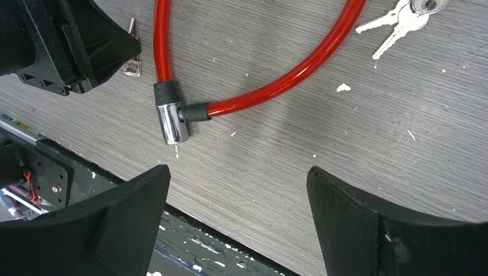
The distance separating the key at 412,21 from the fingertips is 16.4 centimeters.
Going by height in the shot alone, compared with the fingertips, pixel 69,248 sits lower.
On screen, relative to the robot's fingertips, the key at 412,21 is higher.
